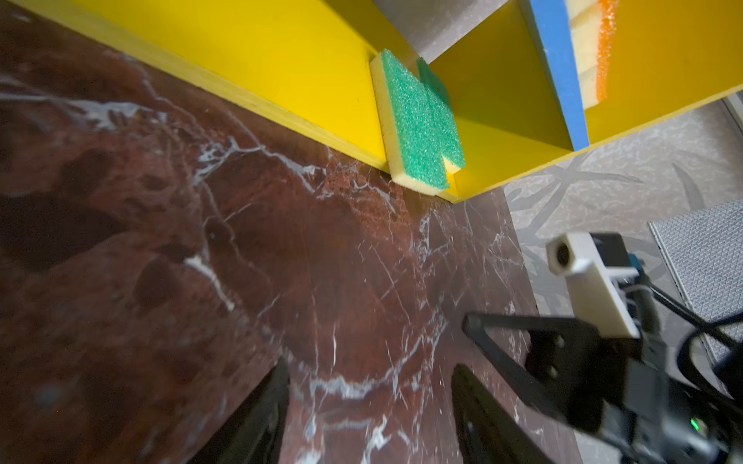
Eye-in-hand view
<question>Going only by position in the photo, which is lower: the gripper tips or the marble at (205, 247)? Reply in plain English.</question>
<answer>The gripper tips are lower in the photo.</answer>
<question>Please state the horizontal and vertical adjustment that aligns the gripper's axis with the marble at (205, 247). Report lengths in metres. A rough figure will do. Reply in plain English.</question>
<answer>To line the gripper up with the marble at (205, 247) in its own frame, it should move 0.07 m to the left and 0.03 m up.</answer>
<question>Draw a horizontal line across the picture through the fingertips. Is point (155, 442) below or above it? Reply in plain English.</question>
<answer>Point (155, 442) appears below the fingertips in the picture.</answer>
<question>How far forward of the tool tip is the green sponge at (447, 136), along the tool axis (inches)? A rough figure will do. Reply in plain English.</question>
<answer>Projected onto the approach axis, the distance from the fingertips to the green sponge at (447, 136) comes to 10 in.</answer>
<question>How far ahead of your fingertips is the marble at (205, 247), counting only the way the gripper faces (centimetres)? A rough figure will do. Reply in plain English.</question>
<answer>Depth-wise, along the approach, the marble at (205, 247) lies in front of the fingers by 4 cm.</answer>
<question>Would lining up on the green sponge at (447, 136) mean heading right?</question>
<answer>yes</answer>
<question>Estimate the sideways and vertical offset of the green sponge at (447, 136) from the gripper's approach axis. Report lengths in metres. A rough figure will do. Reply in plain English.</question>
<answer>To center the green sponge at (447, 136) on the tool axis, the gripper moves 0.09 m to the right and 0.04 m up.</answer>
